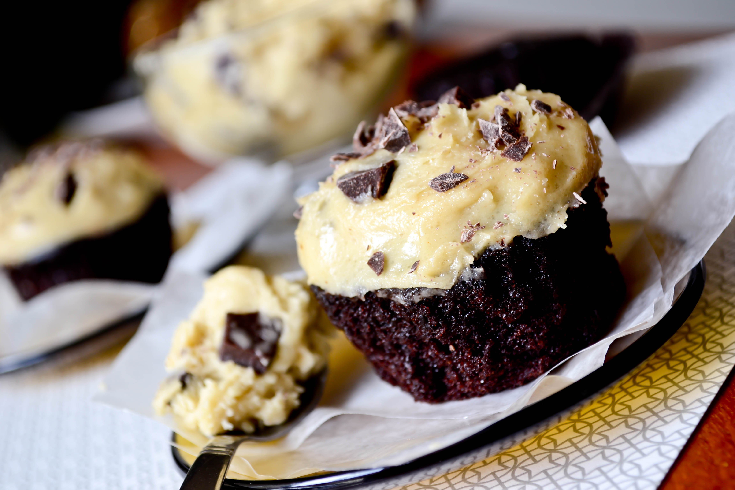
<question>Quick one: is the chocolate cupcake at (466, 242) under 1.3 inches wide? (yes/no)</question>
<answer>no</answer>
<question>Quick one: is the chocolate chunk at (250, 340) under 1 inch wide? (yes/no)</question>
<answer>yes</answer>
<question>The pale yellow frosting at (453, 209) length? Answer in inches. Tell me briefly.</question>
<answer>That's around 2.6 inches.</answer>
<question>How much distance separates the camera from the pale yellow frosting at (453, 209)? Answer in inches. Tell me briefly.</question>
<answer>It's about 7.0 inches away.</answer>
